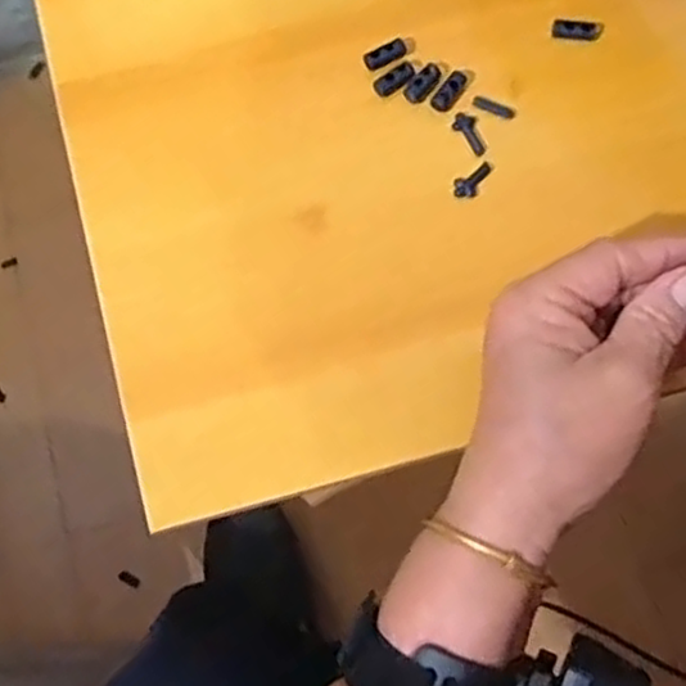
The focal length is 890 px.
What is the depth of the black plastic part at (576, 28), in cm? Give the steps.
Edge pixels: (551, 28), (602, 31)
Physical span: about 2.3 cm
Span in pixels = sqrt((602 - 551)^2 + (31 - 28)^2) = 51 px
Distance from the camera = focal length * physical span / span in pixels = 890 * 2.3 / 51 = 40.1 cm
